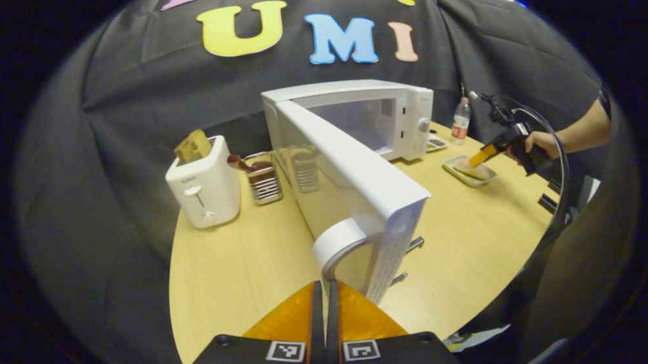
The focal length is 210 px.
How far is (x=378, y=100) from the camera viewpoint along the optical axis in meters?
0.56

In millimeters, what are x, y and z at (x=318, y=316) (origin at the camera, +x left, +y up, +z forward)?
(3, -79, 86)

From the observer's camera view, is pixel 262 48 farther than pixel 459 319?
Yes

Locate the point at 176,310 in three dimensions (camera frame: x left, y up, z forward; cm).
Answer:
(29.0, -27.6, 24.8)

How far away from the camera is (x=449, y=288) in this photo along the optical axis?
269 mm

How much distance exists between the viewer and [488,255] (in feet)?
1.00

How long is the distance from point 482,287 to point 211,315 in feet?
1.64

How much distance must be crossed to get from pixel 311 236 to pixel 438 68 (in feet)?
4.10

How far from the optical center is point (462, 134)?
0.69 m

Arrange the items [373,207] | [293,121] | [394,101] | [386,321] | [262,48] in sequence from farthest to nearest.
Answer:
[262,48] > [394,101] > [293,121] > [373,207] > [386,321]

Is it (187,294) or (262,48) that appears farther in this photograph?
(262,48)

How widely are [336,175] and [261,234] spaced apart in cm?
33.8

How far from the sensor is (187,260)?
361 millimetres

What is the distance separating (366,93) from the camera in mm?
430

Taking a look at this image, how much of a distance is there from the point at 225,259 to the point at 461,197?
60.1 centimetres

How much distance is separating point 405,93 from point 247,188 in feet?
1.78

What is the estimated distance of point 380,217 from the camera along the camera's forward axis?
0.11 metres

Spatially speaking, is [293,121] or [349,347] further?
[293,121]

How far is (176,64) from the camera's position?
0.46 m

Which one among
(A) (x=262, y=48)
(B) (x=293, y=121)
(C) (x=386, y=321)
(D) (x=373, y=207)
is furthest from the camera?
(A) (x=262, y=48)

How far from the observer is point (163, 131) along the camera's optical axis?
1.814ft

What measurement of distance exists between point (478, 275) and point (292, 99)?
0.54 metres

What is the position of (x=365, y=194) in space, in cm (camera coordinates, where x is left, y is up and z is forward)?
(-2.5, -0.9, 12.5)
